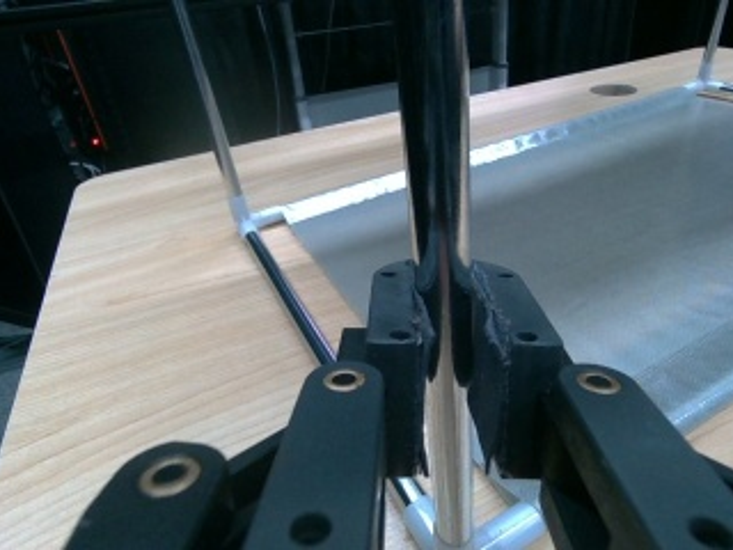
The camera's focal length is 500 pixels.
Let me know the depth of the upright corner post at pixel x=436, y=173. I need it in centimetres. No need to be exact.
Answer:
8 cm.
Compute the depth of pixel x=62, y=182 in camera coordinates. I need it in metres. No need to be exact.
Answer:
1.31 m.
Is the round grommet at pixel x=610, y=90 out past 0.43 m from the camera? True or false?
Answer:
True.
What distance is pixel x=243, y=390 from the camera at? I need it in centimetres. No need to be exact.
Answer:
22 cm.
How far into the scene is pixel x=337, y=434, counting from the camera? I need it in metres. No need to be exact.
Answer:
0.06 m.
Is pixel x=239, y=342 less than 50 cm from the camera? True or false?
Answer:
True.
